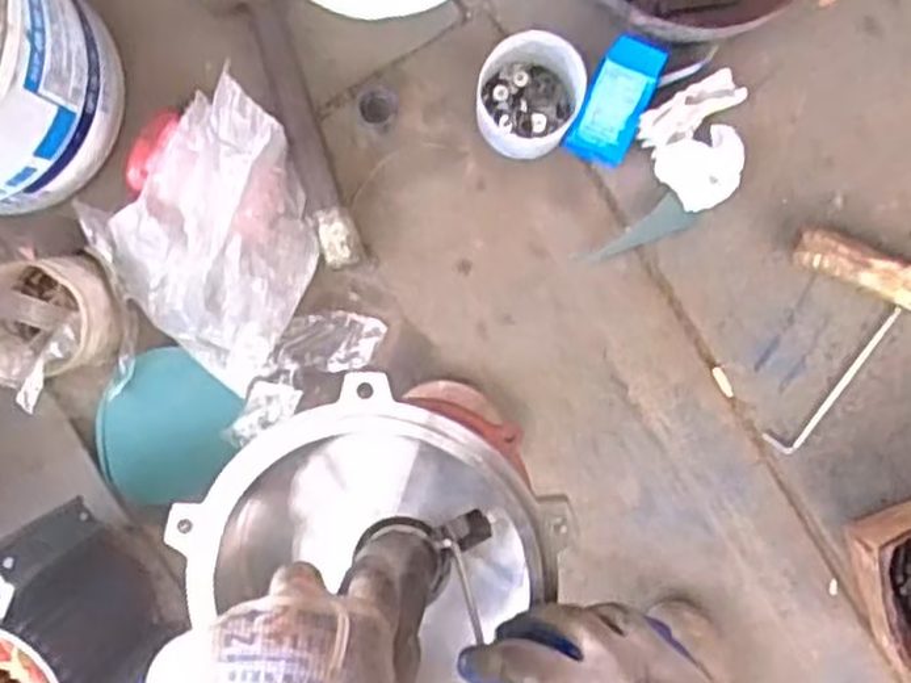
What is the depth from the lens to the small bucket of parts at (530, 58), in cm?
91.3
